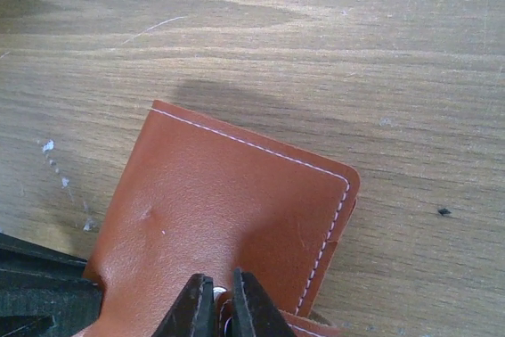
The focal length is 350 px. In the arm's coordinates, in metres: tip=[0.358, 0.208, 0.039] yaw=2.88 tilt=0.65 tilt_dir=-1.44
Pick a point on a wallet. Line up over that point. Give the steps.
Wallet: pixel (215, 198)
Spot straight below the gripper: (232, 286)
Gap right in the image ≈ -0.005 m
Gap up in the image ≈ 0.027 m
Image right, in the arm's axes = (cos(yaw), sin(yaw)) = (cos(2.88), sin(2.88)) = (-0.966, 0.259)
Image up, in the arm's axes = (-sin(yaw), cos(yaw)) = (-0.259, -0.966)
Move = gap right × image right + gap up × image up = -0.005 × (-0.966, 0.259) + 0.027 × (-0.259, -0.966) = (-0.002, -0.027) m
New position = tip + move = (0.358, 0.208) + (-0.002, -0.027) = (0.356, 0.181) m
Distance to move = √((-0.002)² + (-0.027)²) = 0.027 m
Lined up before the move (within 0.02 m)? 0.027 ≥ 0.02, so no
